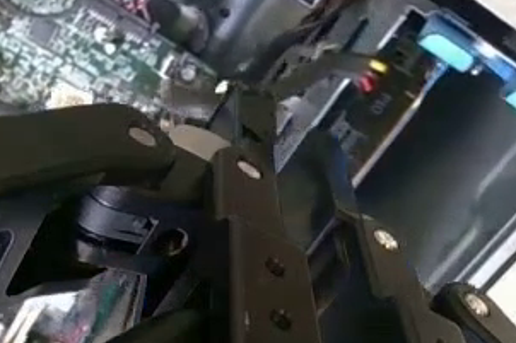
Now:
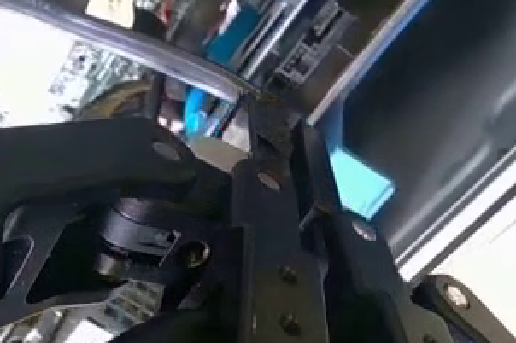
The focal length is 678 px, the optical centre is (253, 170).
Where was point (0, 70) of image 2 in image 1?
hidden
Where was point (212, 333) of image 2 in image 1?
on the gripper
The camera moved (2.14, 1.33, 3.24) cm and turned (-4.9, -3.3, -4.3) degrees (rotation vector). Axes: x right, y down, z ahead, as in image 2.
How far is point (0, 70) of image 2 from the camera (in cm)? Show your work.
Match in image 1: hidden, so can't triangulate
Depth ≈ 33.3 cm
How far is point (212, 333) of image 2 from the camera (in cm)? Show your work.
Match in image 1: it moves with the camera, so can't triangulate
Depth ≈ 8.6 cm
